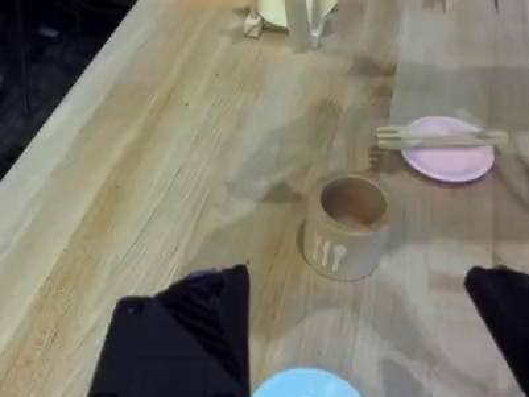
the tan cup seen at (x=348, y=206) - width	5.4 centimetres
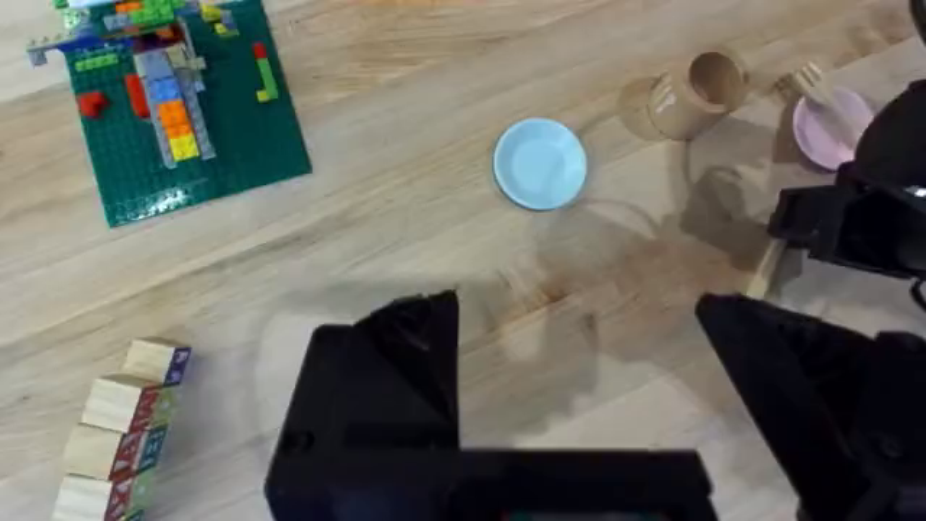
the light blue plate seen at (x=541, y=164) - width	7.9 centimetres
